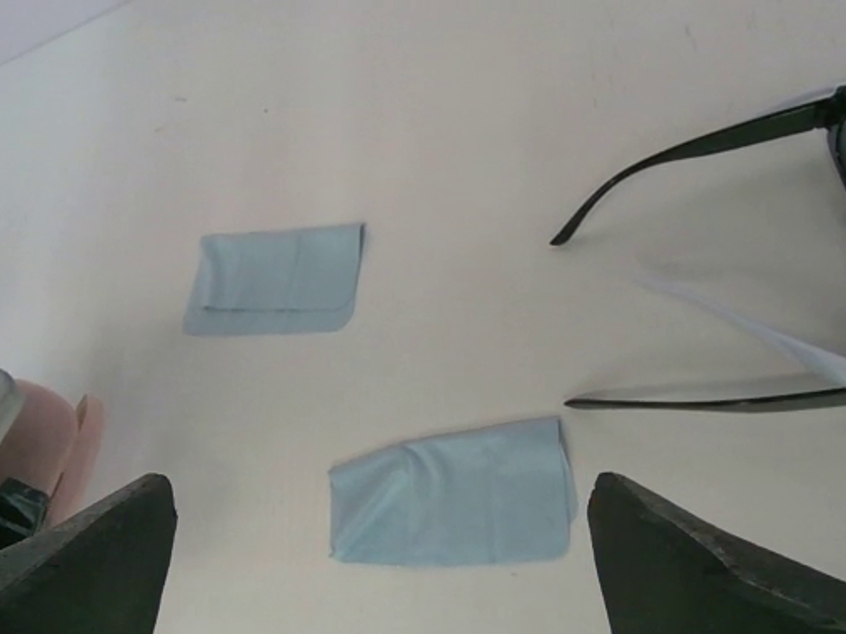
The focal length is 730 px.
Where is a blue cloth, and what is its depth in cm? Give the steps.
Location: (454, 500)
Opposite edges: (332, 513), (573, 486)
Span in pixels = √((573 - 332)² + (513 - 486)²) = 243 px
Real span ≈ 13.6 cm
Distance = focal length × real span / span in pixels = 730 × 13.6 / 243 = 40.9 cm
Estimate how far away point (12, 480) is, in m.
0.32
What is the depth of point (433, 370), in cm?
41.7
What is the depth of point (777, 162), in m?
0.37
